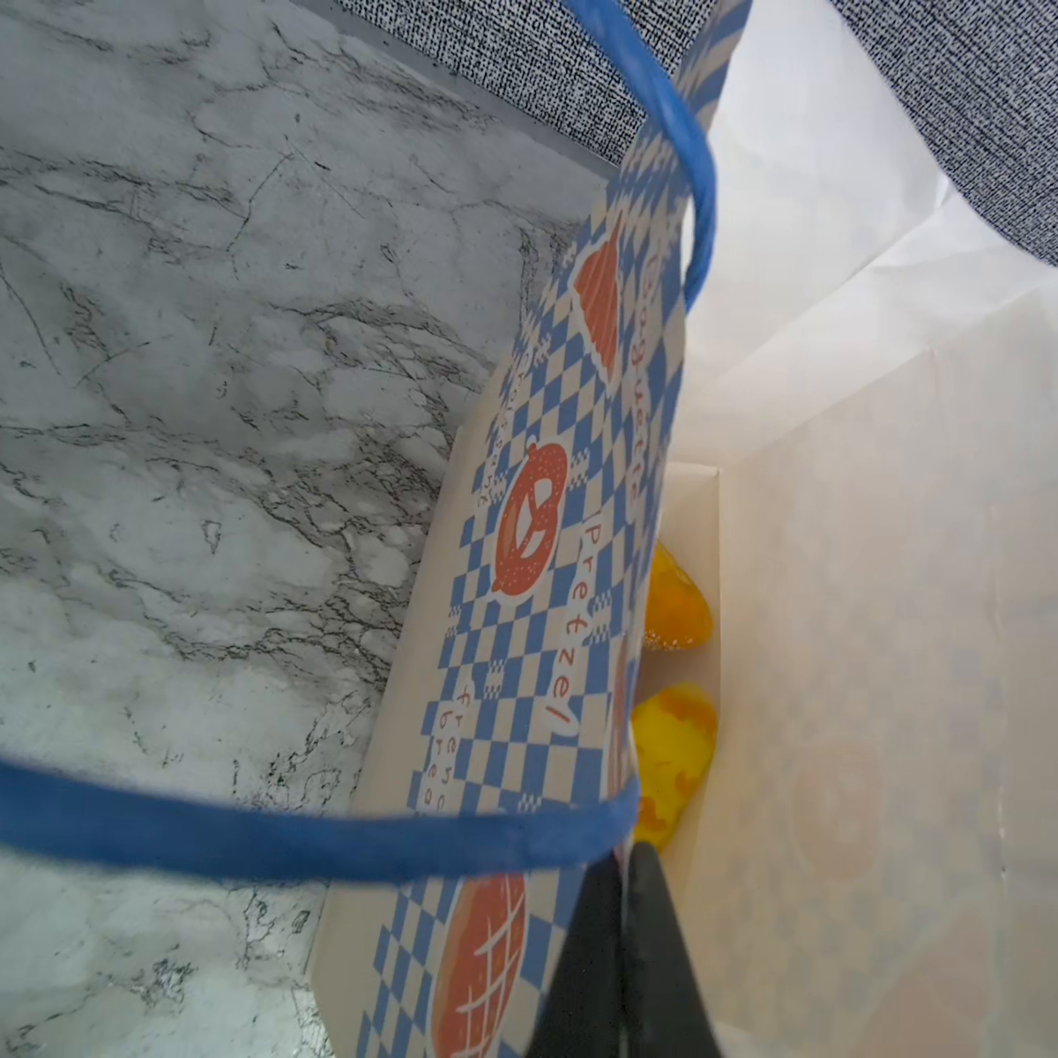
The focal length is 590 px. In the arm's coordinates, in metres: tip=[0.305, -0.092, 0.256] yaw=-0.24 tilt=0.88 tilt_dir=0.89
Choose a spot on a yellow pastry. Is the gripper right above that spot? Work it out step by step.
Yellow pastry: pixel (692, 619)
Spot straight below the gripper: (603, 879)
Error right in the image ≈ 0.151 m
Error up in the image ≈ 0.081 m
Image right, in the arm's axes = (cos(yaw), sin(yaw)) = (cos(-0.24), sin(-0.24)) = (0.971, -0.238)
Image up, in the arm's axes = (-sin(yaw), cos(yaw)) = (0.238, 0.971)
Move = error right · image right + error up · image up = 0.151 · (0.971, -0.238) + 0.081 · (0.238, 0.971) = (0.166, 0.043) m
Goal = tip + move = (0.305, -0.092) + (0.166, 0.043) = (0.471, -0.049) m
Distance to move = √(0.166² + 0.043²) = 0.171 m
Lined up (within 0.02 m)? 0.171 ≥ 0.02, so no
